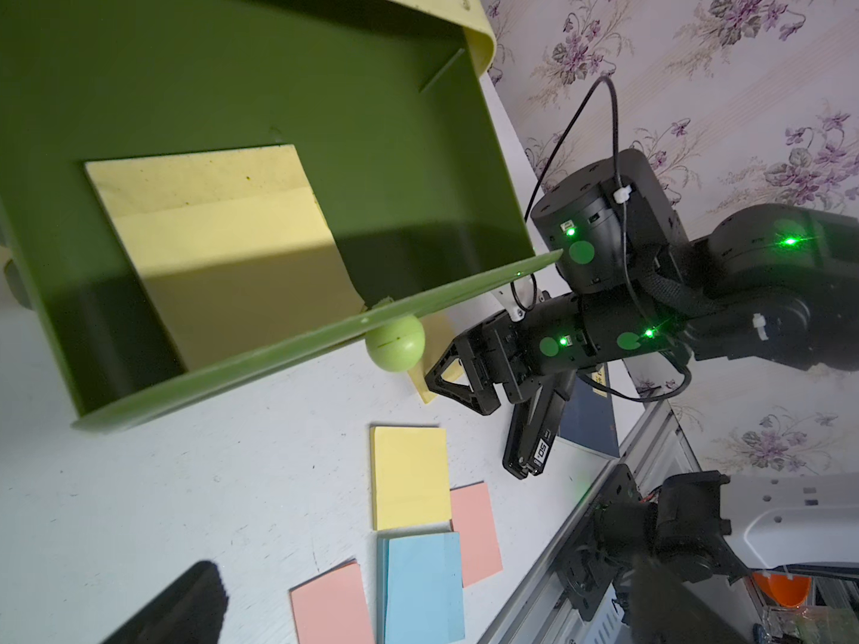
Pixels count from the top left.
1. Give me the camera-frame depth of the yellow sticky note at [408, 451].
Maybe 356 mm.
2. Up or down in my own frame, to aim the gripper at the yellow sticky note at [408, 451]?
You'd move down.
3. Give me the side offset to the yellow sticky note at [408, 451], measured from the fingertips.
It's 24 mm to the left.
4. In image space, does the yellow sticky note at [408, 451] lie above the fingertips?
Yes.
